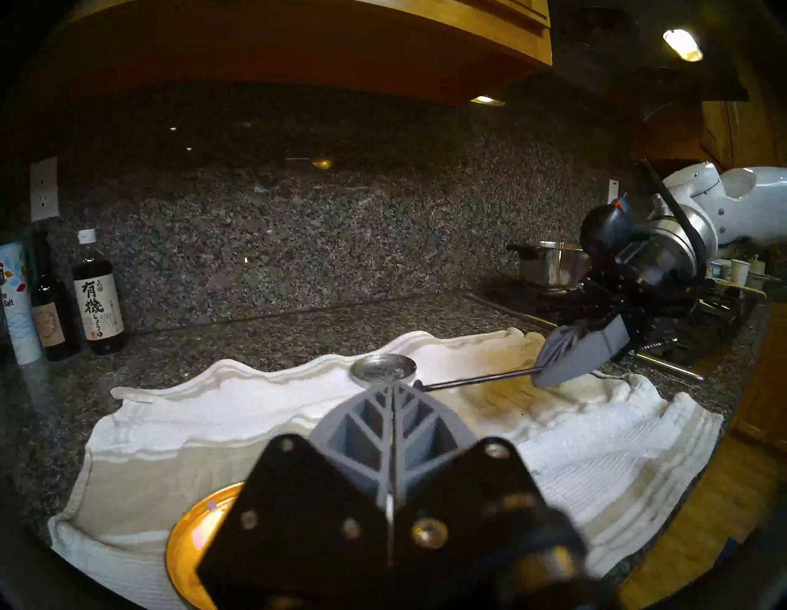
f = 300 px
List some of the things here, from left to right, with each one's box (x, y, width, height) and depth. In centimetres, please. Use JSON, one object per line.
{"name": "small metal bowl", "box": [350, 354, 67, 34], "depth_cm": 37.9}
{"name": "stainless steel pot", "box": [507, 241, 84, 48], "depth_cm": 61.3}

